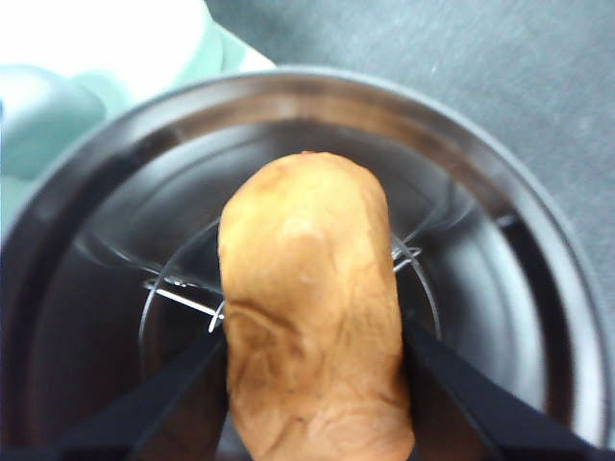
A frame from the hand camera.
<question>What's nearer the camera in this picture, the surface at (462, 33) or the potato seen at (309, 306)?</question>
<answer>The potato seen at (309, 306)</answer>
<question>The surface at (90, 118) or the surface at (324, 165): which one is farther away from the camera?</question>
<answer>The surface at (90, 118)</answer>
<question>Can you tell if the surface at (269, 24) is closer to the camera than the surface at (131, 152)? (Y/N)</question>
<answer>N</answer>
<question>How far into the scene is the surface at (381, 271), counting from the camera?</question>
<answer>10.9 cm</answer>
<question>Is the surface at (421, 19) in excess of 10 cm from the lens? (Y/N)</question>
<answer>Y</answer>
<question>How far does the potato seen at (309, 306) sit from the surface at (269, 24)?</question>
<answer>21.1 cm</answer>
